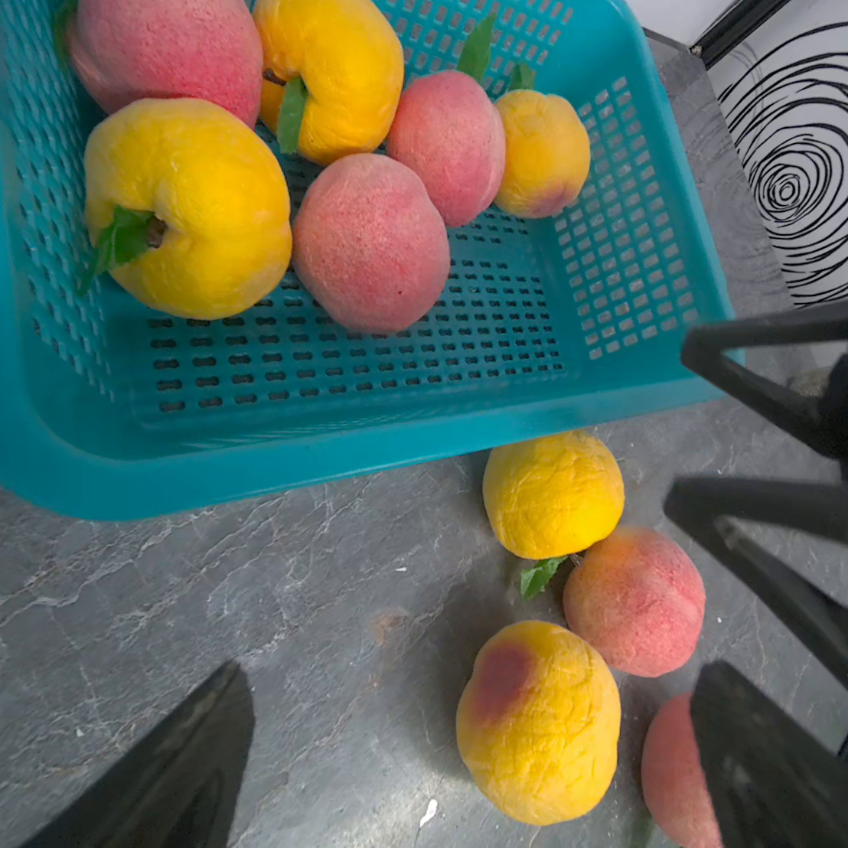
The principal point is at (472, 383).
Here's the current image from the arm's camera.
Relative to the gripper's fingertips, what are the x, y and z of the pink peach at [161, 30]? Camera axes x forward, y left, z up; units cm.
(9.6, 11.5, 17.8)

